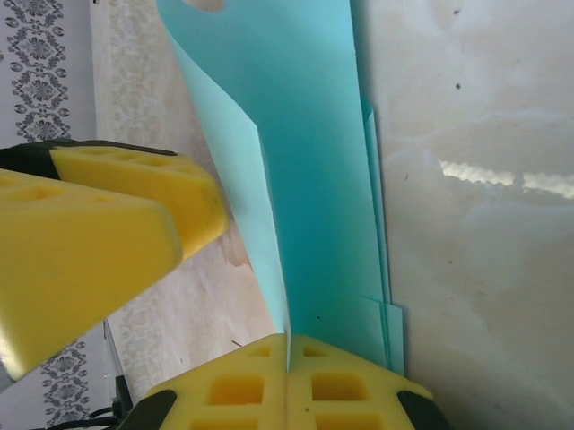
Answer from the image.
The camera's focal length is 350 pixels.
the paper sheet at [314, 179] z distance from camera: 8.9 cm
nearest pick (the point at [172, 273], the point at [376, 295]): the point at [376, 295]
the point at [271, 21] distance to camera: 9.5 cm
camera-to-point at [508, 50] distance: 5.4 cm
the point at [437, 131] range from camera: 6.5 cm
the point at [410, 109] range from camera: 7.0 cm
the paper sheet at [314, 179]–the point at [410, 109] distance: 2.9 cm
